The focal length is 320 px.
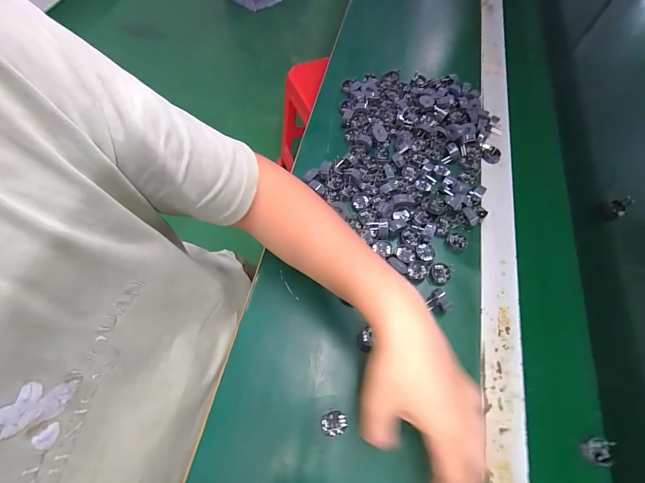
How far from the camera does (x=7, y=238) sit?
18.3 cm

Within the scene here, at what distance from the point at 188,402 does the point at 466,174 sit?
502 mm

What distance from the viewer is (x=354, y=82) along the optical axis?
57.3 cm

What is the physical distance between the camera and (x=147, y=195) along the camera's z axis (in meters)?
0.27

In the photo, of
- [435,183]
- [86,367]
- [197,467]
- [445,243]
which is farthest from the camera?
[435,183]

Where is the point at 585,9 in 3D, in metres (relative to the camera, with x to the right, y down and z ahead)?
(0.818, -0.723, 0.999)

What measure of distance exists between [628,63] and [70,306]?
63.07 inches

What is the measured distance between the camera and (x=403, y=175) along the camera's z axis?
0.50 metres

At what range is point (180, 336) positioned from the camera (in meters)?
0.36

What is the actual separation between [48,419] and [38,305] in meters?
0.10

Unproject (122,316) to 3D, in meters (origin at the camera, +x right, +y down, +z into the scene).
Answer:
(-0.171, 0.064, 0.276)

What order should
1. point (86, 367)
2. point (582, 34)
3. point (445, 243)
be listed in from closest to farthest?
1. point (86, 367)
2. point (445, 243)
3. point (582, 34)

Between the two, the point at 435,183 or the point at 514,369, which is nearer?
the point at 514,369

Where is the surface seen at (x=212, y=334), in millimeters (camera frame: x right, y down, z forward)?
(-142, 120, 416)

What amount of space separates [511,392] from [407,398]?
191 mm

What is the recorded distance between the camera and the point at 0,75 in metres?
0.17

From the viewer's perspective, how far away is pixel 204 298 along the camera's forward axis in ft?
1.25

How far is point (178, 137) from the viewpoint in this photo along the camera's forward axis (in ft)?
0.89

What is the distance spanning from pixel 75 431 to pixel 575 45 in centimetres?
155.9

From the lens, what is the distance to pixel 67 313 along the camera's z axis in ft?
0.74

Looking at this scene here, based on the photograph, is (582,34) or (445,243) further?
(582,34)

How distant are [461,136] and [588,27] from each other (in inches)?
36.88
